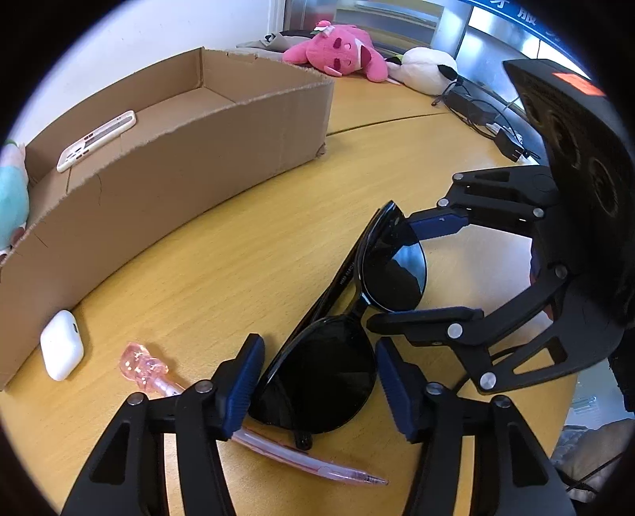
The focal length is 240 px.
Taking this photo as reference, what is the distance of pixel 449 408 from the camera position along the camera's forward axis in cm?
6.3

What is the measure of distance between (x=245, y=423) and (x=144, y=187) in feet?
0.46

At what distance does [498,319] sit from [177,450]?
0.408ft

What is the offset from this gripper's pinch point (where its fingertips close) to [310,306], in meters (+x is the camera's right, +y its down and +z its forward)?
(-0.004, -0.016, 0.011)

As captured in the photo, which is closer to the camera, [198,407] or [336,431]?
[198,407]

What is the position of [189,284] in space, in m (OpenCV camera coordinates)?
(-0.081, 0.007, 0.138)

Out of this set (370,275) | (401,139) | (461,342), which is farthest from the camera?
(401,139)

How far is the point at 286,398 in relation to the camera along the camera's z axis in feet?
0.33

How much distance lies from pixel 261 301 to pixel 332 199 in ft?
0.33

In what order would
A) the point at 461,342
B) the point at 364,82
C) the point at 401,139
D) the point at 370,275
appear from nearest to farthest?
the point at 461,342, the point at 370,275, the point at 401,139, the point at 364,82

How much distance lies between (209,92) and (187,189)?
30.1 centimetres

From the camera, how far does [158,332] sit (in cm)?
12.0

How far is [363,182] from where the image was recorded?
0.20m

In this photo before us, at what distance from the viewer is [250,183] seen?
0.577ft

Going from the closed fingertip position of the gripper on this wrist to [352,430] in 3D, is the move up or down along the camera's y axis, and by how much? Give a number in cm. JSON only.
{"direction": "down", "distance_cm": 4.8}

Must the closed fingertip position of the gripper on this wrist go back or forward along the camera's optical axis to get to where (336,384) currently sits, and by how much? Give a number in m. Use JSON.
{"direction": "back", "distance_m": 0.024}

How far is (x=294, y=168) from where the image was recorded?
20.1 centimetres

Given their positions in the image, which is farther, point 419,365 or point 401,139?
point 401,139

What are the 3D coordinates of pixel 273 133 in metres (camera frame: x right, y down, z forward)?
(-0.032, -0.098, 0.147)

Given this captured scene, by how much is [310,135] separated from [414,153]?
5.57 inches

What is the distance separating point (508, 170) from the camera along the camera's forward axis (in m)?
0.12

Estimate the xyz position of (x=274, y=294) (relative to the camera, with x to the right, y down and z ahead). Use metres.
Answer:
(-0.026, 0.012, 0.142)

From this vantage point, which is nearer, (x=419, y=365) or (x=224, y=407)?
(x=224, y=407)

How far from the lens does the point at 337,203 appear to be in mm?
185

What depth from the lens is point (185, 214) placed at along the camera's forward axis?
150 millimetres

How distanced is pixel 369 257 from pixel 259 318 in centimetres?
6.9

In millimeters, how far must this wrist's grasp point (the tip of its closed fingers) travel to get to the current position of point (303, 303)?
23
